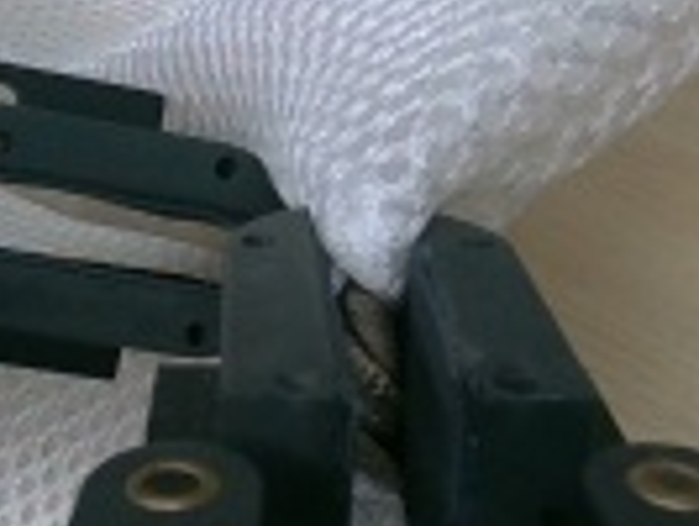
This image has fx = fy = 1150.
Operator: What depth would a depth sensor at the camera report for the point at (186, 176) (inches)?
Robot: 5.0 inches
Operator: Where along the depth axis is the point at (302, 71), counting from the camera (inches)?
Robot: 4.8 inches
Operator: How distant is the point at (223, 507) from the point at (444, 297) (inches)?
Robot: 1.1 inches
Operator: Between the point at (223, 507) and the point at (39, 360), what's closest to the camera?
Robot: the point at (223, 507)
